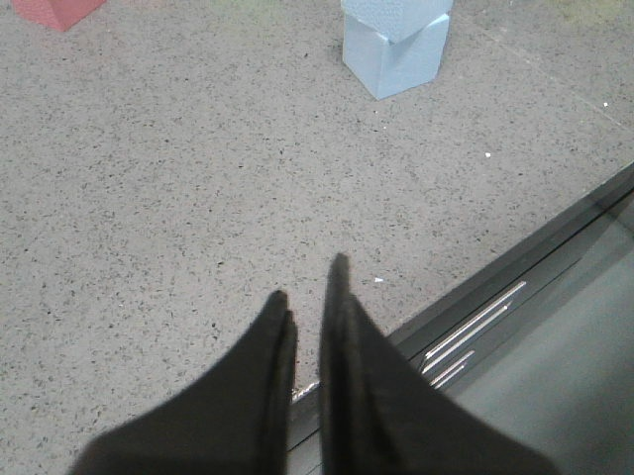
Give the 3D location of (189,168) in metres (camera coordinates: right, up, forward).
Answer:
(-0.095, 0.035, 0.362)

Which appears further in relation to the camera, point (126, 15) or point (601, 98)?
point (126, 15)

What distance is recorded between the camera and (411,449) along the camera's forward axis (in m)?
0.060

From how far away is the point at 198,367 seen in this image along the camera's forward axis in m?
0.278

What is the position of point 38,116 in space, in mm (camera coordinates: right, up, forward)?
(-226, 80, 395)

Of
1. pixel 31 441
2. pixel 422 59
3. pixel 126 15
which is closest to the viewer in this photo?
pixel 31 441

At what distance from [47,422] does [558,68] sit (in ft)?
1.492

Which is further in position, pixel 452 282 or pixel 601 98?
pixel 601 98

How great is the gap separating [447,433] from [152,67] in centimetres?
43.0

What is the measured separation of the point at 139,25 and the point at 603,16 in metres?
0.443

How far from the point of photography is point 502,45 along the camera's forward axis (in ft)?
1.453

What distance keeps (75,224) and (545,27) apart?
437mm

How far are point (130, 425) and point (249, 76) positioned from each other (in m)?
0.389

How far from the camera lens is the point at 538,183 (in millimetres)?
352

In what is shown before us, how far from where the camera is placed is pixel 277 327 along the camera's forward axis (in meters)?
0.100

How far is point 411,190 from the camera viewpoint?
34.9cm

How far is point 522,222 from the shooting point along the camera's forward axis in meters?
0.333

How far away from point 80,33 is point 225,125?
192 mm

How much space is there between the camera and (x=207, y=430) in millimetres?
62

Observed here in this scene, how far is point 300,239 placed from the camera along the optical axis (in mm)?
326

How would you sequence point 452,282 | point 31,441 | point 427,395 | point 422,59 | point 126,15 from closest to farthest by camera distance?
point 427,395 < point 31,441 < point 452,282 < point 422,59 < point 126,15

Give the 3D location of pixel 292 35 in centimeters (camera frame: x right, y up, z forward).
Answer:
(-2.3, 16.8, 45.5)

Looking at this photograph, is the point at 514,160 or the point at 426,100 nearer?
the point at 514,160
